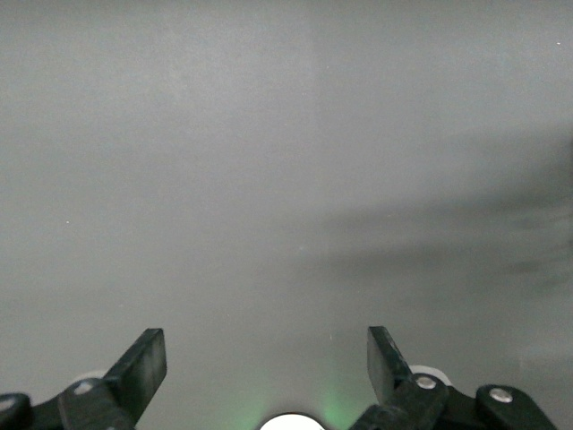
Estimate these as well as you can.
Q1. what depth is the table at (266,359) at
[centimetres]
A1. 65.3 centimeters.

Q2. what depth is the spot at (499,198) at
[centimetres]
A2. 57.6 centimeters.

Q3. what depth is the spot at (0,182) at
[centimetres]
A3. 56.8 centimeters.

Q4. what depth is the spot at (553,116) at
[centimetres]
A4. 54.3 centimeters.

